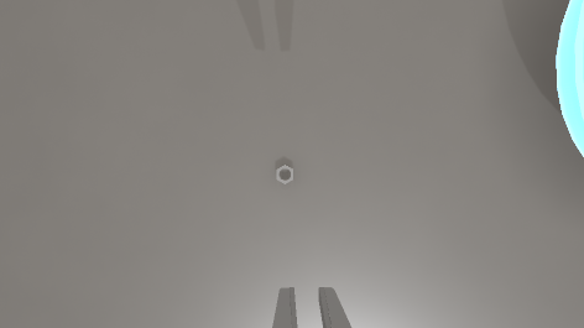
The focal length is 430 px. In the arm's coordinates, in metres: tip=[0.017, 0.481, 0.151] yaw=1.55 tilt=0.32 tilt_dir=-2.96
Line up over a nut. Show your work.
Nut: at (280, 178)
Spot straight below the gripper: (303, 229)
Gap right in the picture ≈ -0.014 m
Gap up in the picture ≈ 0.031 m
Picture right, in the arm's axes = (cos(yaw), sin(yaw)) = (cos(1.55), sin(1.55)) = (0.021, 1.000)
Picture up, in the arm's axes = (-sin(yaw), cos(yaw)) = (-1.000, 0.021)
Move = gap right × picture right + gap up × picture up = -0.014 × (0.021, 1.000) + 0.031 × (-1.000, 0.021) = (-0.031, -0.013) m
Target = tip + move = (0.017, 0.481) + (-0.031, -0.013) = (-0.014, 0.468) m
Distance to move = √((-0.031)² + (-0.013)²) = 0.034 m
Lined up already (within 0.02 m)? 0.034 ≥ 0.02, so no
